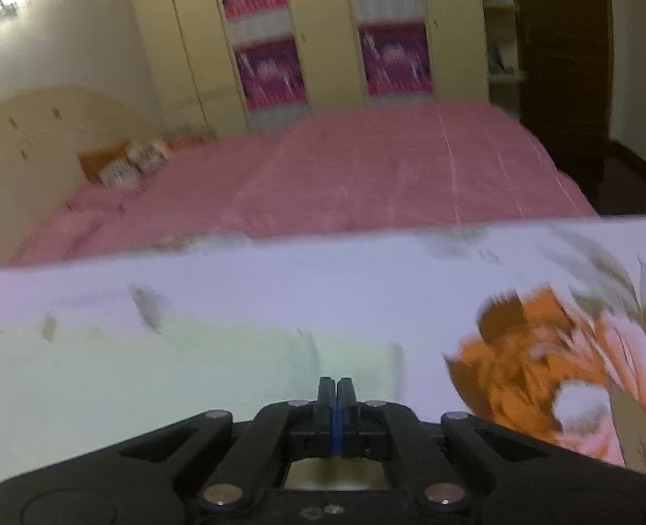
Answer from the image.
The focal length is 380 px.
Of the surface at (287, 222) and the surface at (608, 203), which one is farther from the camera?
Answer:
surface at (608, 203)
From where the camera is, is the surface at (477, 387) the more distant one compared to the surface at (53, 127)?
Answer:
No.
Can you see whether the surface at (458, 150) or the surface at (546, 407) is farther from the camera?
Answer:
surface at (458, 150)
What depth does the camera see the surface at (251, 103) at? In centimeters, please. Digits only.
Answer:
219.1
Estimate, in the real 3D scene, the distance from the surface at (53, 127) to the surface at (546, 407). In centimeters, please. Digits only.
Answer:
191.6
